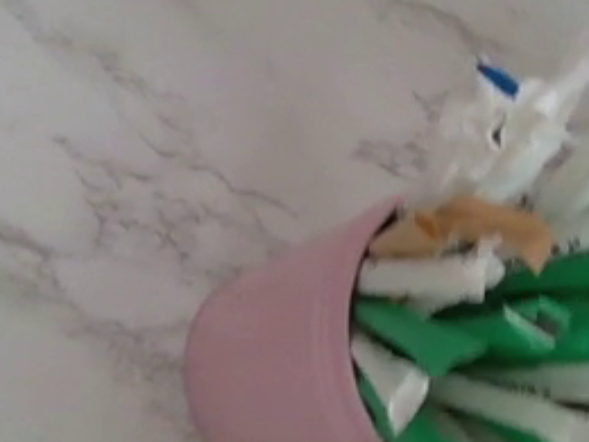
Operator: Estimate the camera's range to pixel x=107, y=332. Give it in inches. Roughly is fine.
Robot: approximately 15 in
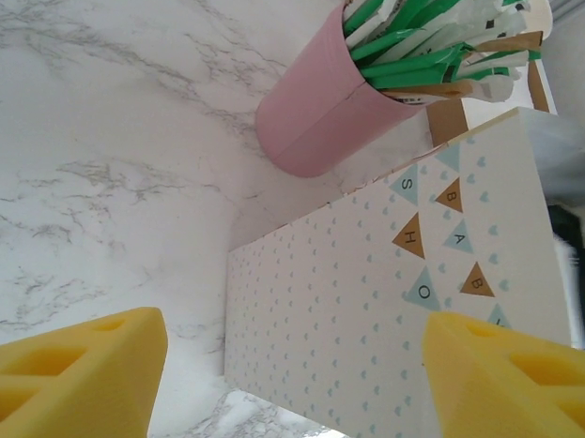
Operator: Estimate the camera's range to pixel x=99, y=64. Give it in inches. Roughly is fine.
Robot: approximately 13 in
